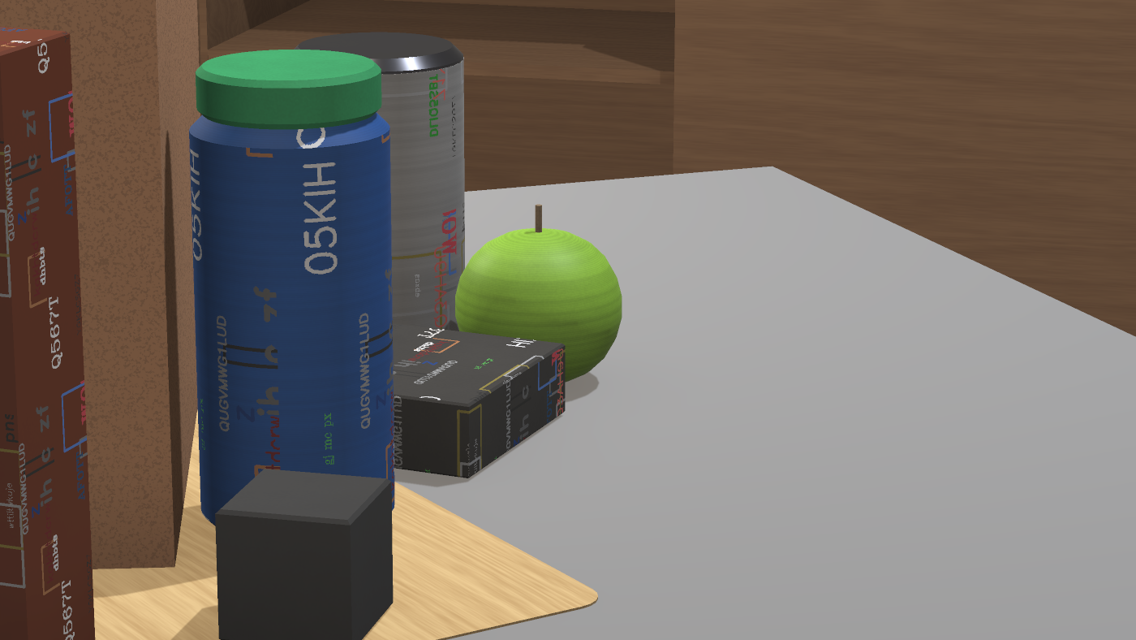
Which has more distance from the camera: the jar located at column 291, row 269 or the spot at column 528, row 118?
spot at column 528, row 118

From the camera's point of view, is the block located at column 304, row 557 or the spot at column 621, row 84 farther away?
spot at column 621, row 84

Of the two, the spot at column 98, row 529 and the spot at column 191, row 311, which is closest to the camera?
spot at column 98, row 529

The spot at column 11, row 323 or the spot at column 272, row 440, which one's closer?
spot at column 11, row 323

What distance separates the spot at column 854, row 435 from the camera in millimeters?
1043

